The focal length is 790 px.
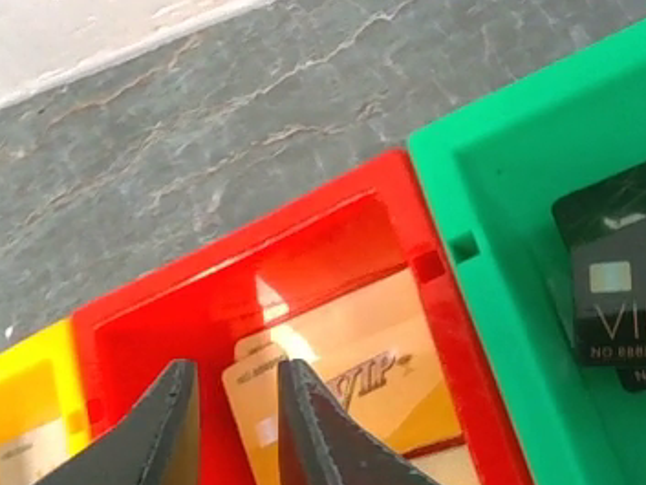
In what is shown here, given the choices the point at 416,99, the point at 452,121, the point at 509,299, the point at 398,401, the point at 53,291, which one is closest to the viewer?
the point at 509,299

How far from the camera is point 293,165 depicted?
1.057ft

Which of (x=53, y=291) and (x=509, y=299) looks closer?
(x=509, y=299)

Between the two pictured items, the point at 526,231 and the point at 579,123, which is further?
the point at 526,231

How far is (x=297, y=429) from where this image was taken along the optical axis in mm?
108

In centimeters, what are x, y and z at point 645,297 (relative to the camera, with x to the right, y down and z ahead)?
(9.1, 1.6, 23.4)

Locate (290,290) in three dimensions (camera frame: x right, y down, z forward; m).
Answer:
(-0.011, 0.016, 0.261)

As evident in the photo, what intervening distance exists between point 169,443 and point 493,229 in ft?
0.43

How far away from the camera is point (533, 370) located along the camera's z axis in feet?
0.60

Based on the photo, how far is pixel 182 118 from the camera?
35.5 cm

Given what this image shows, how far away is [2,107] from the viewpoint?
0.41 meters

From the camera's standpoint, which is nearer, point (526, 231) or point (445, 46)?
point (526, 231)

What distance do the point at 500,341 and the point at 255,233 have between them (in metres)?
0.08

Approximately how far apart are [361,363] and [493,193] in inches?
2.92

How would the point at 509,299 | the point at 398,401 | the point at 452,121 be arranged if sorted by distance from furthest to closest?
the point at 398,401 > the point at 452,121 > the point at 509,299

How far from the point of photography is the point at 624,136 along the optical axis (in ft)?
0.74

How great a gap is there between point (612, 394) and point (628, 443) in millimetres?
15

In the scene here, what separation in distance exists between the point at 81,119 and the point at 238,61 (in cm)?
9.1

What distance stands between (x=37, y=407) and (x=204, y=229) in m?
0.10

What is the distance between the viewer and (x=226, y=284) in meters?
0.25

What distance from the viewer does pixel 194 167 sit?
34.4cm

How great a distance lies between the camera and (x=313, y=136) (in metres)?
0.32

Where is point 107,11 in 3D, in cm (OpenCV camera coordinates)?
(-9.9, -10.5, 35.7)
